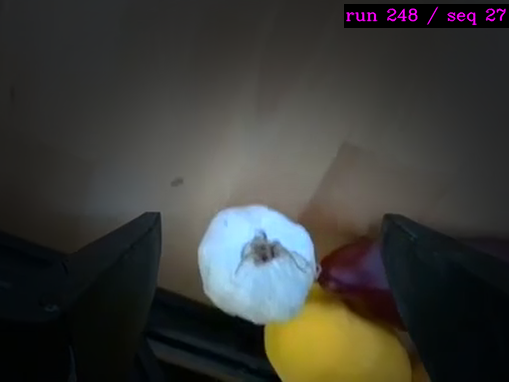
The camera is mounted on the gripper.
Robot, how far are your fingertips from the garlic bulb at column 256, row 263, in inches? About 1.8 inches from the garlic bulb at column 256, row 263.
